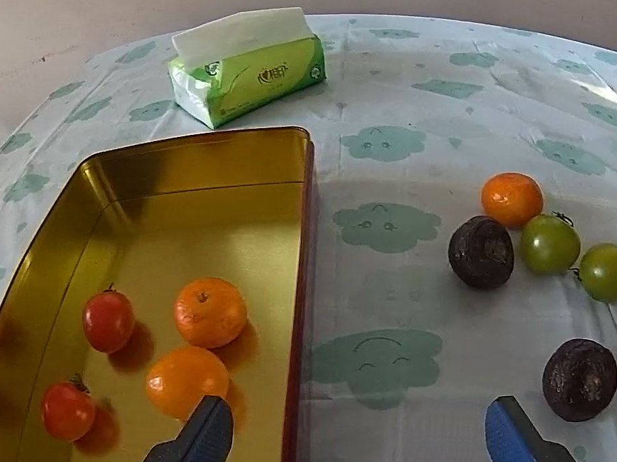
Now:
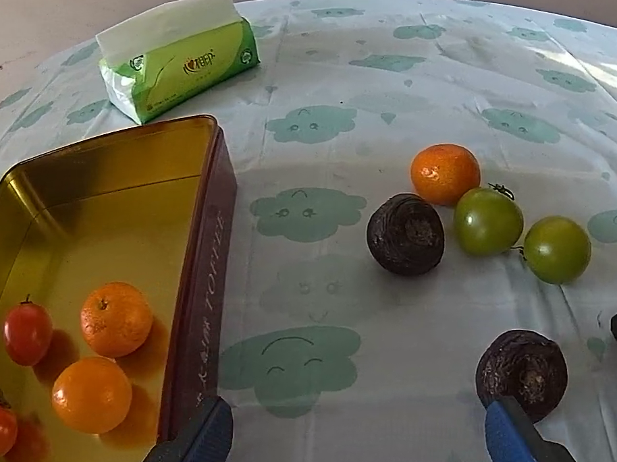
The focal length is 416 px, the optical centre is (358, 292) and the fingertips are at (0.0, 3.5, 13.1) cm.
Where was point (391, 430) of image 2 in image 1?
[469, 422]
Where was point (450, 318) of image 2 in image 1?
[517, 328]
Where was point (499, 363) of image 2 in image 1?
[565, 365]
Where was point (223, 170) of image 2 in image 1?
[314, 180]
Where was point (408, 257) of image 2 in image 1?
[486, 272]
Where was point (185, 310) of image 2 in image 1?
[302, 307]
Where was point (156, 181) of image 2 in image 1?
[245, 184]
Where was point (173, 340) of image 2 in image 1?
[294, 334]
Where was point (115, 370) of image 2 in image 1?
[214, 360]
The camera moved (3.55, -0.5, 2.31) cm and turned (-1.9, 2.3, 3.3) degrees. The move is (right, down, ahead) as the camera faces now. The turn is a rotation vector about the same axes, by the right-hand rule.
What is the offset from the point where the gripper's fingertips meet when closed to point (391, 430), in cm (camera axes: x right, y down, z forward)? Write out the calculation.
Match in image 1: (469, 422)
Lens distortion: too large to triangulate
Depth by eye: about 16.9 cm
Right of the camera: about 1.4 cm
Down from the camera: about 5.8 cm
Offset = (right, down, depth) - fingertips = (1.4, 5.8, 16.9) - (0.0, 3.5, 13.1) = (1.4, 2.3, 3.8) cm
Would closing now pinch that exact spot? no
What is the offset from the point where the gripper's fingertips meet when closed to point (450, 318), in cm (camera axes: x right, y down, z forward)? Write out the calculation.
Match in image 1: (517, 328)
Lens distortion: too large to triangulate
Depth by eye: about 19.9 cm
Right of the camera = (x - centre x) * depth / focal length = (450 - 358) * 19.9 / 416 = 4.4 cm
Down from the camera = (y - centre y) * depth / focal length = (318 - 292) * 19.9 / 416 = 1.2 cm
Offset = (right, down, depth) - fingertips = (4.4, 1.2, 19.9) - (0.0, 3.5, 13.1) = (4.4, -2.3, 6.8) cm
Would closing now pinch that exact spot? no
